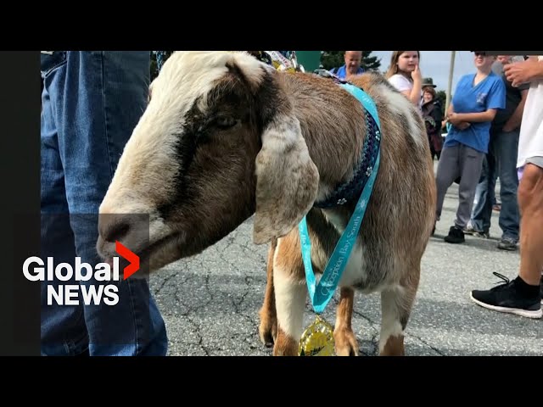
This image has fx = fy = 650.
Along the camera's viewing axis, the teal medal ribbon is 110.2 cm out.
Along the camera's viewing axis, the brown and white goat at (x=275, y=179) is 93.0 cm out.
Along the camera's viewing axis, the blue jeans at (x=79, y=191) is 109.0 cm out.
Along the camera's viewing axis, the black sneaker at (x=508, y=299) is 188.9 cm out.
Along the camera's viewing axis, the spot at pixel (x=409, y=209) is 121.6 cm out.
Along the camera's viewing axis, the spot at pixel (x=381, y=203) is 115.9 cm out.
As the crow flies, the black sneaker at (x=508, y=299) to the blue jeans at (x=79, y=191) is 132.0 cm.
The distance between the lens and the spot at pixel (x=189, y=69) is 92.0 cm.
